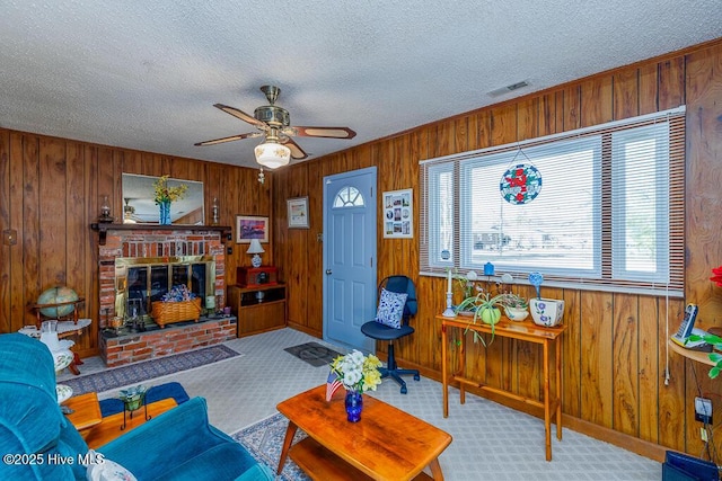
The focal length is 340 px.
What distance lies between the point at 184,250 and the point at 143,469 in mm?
3531

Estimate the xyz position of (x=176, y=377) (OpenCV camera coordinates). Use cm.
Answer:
(-183, 136, 336)

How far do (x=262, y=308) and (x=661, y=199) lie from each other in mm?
4534

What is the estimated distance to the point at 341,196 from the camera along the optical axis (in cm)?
431

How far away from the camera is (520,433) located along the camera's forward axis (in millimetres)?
2434

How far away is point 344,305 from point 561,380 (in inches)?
96.5

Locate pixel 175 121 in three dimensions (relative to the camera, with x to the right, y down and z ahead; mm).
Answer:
(-1737, -1119, 3176)

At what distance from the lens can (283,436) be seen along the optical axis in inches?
92.9

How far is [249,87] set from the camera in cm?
246

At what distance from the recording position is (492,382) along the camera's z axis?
114 inches

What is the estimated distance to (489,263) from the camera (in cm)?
285

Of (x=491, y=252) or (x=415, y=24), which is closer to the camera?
(x=415, y=24)

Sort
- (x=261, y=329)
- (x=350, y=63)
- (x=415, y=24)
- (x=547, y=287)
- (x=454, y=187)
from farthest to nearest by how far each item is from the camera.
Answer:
(x=261, y=329) → (x=454, y=187) → (x=547, y=287) → (x=350, y=63) → (x=415, y=24)

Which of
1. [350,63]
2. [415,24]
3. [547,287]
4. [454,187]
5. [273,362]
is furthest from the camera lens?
[273,362]

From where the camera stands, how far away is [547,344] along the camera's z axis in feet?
7.34

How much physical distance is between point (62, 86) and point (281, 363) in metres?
3.04

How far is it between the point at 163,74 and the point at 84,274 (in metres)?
2.89

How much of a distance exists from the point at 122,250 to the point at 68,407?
110 inches

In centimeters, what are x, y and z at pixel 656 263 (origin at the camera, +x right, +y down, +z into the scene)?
(187, 14, 215)

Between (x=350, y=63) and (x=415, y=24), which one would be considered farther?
(x=350, y=63)

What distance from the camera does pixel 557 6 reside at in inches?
64.6

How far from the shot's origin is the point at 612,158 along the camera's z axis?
2307 millimetres

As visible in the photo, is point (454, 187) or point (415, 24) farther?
point (454, 187)
